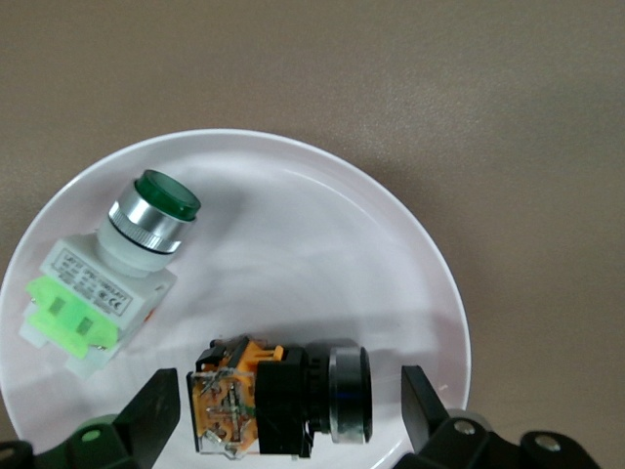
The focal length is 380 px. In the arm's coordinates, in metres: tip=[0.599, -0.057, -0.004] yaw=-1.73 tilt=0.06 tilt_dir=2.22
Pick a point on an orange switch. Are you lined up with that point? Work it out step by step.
Orange switch: at (278, 396)
Spot straight below the gripper: (289, 373)
Error right in the image ≈ -0.001 m
Error up in the image ≈ 0.007 m (measured in the arm's xy plane; from this camera angle, the point appears below the landing spot)
Image right, in the arm's axes = (cos(yaw), sin(yaw)) = (cos(-1.73), sin(-1.73)) = (-0.159, -0.987)
Image up, in the arm's axes = (-sin(yaw), cos(yaw)) = (0.987, -0.159)
Move = error right × image right + error up × image up = -0.001 × (-0.159, -0.987) + 0.007 × (0.987, -0.159) = (0.007, 0.000) m
New position = tip + move = (0.599, -0.057) + (0.007, 0.000) = (0.606, -0.057) m
Distance to move = √(0.007² + 0.000²) = 0.007 m
Lined up (within 0.02 m)? 0.007 < 0.02, so yes
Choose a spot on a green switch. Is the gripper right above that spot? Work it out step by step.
Green switch: at (107, 278)
Spot straight below the gripper: (289, 373)
Error right in the image ≈ -0.059 m
Error up in the image ≈ 0.050 m
Image right, in the arm's axes = (cos(yaw), sin(yaw)) = (cos(-1.73), sin(-1.73)) = (-0.159, -0.987)
Image up, in the arm's axes = (-sin(yaw), cos(yaw)) = (0.987, -0.159)
Move = error right × image right + error up × image up = -0.059 × (-0.159, -0.987) + 0.050 × (0.987, -0.159) = (0.059, 0.050) m
New position = tip + move = (0.599, -0.057) + (0.059, 0.050) = (0.658, -0.007) m
Distance to move = √(0.059² + 0.050²) = 0.077 m
Lined up (within 0.02 m)? 0.077 ≥ 0.02, so no
